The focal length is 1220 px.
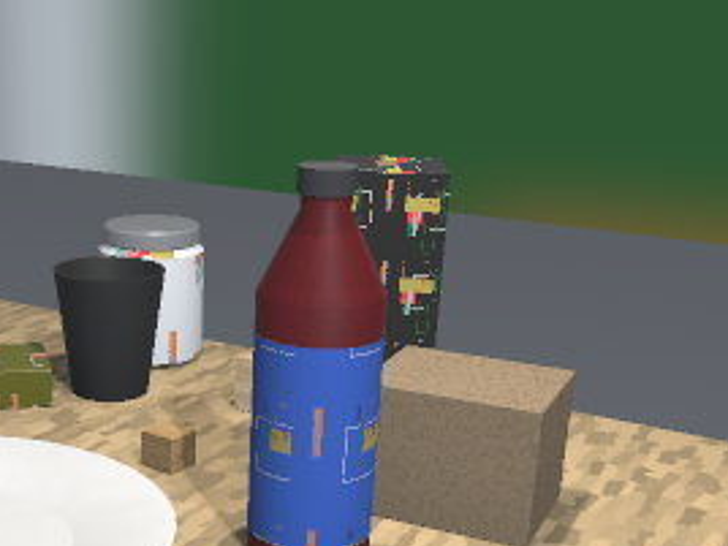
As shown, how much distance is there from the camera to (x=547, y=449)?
69.7 centimetres

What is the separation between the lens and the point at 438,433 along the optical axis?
0.690 m

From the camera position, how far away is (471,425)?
683 millimetres

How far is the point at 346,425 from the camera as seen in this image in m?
0.618

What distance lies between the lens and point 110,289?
0.846 meters

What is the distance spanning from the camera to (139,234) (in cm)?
93.0

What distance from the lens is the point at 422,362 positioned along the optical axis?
2.436 feet

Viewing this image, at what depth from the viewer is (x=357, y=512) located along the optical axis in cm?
63.6
